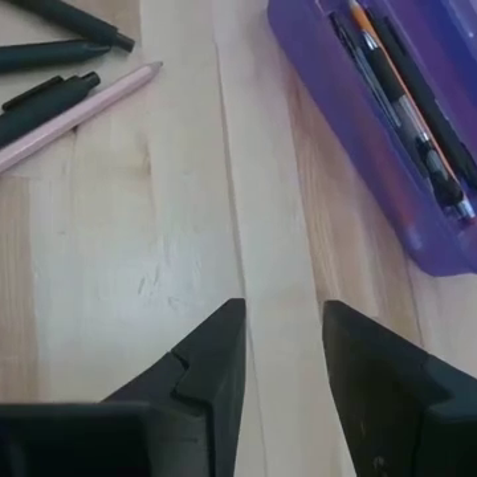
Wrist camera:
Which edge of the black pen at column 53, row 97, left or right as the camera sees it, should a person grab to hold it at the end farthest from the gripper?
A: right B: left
B
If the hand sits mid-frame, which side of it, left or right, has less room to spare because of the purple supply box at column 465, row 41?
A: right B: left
A
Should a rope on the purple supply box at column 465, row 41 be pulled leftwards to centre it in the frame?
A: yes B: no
A
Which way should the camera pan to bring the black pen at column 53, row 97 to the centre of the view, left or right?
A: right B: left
B
